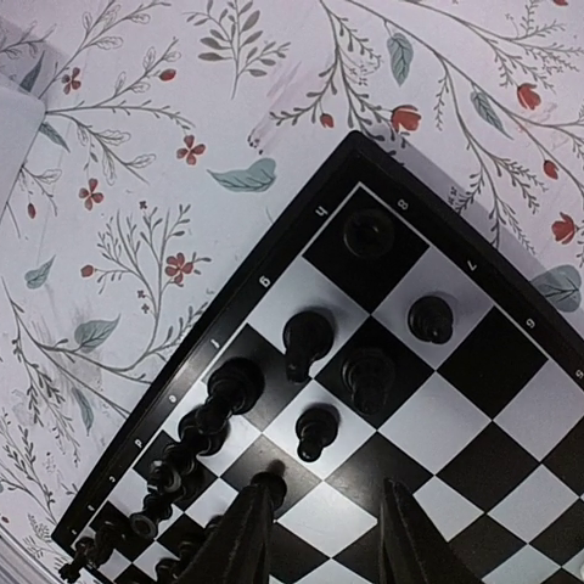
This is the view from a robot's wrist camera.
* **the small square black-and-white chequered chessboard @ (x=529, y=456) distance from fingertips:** 0.099 meters
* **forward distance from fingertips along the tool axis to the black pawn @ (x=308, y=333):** 0.060 meters
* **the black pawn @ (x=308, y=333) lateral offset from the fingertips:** 0.004 meters to the left
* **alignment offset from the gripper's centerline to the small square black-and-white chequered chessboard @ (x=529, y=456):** 0.084 meters to the right / 0.035 meters down
